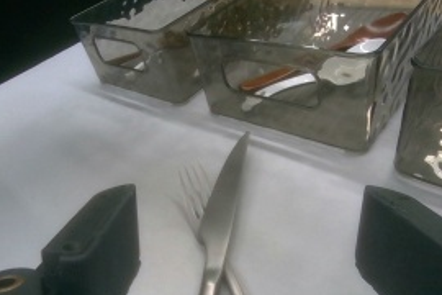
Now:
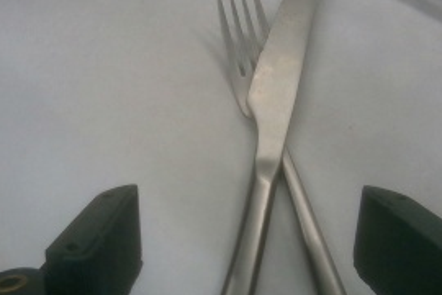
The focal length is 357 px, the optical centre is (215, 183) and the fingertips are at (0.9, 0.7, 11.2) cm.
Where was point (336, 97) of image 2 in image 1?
[263, 225]
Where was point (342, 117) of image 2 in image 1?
[268, 237]
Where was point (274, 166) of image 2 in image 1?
[218, 272]
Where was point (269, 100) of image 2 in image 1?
[213, 229]
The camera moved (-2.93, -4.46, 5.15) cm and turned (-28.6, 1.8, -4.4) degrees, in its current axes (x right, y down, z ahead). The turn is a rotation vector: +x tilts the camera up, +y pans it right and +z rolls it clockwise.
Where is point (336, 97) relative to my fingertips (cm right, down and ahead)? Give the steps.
In image 1: (263, 225)
Lens distortion: small
Corrected for the turn = (263, 225) rotated by (28.6, -1.8, 4.4) degrees = (258, 43)
Shift in x = 258 - 336 = -78 px
Pixels from centre = 258 - 215 = 43 px
Depth = (focal length * move right - pixels from centre * move ahead) / shift = (357 * (-2.93) - 43 * 5.15) / (-78) = (-1046.01 - 221.45) / (-78) = -1267.46 / (-78) = 16.2 cm
Right of the camera = (x - centre x) * depth / focal length = (336 - 215) * 16.2 / 357 = 5.5 cm
Down from the camera = (y - centre y) * depth / focal length = (97 - 183) * 16.2 / 357 = -3.9 cm
From the fingertips = (right, down, depth) - fingertips = (5.5, -3.9, 16.2) - (0.9, 0.7, 11.2) = (4.6, -4.6, 5.0) cm
Would closing now pinch that exact spot? no
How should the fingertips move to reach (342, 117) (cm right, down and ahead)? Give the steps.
In image 1: (268, 237)
Lens distortion: small
Corrected for the turn = (268, 237) rotated by (28.6, -1.8, 4.4) degrees = (261, 57)
Shift in x = 261 - 342 = -81 px
Pixels from centre = 261 - 215 = 46 px
Depth = (focal length * move right - pixels from centre * move ahead) / shift = (357 * (-2.93) - 46 * 5.15) / (-81) = (-1046.01 - 236.9) / (-81) = -1282.91 / (-81) = 15.8 cm
Right of the camera = (x - centre x) * depth / focal length = (342 - 215) * 15.8 / 357 = 5.6 cm
Down from the camera = (y - centre y) * depth / focal length = (117 - 183) * 15.8 / 357 = -2.9 cm
From the fingertips = (right, down, depth) - fingertips = (5.6, -2.9, 15.8) - (0.9, 0.7, 11.2) = (4.7, -3.6, 4.6) cm
Would closing now pinch that exact spot? no
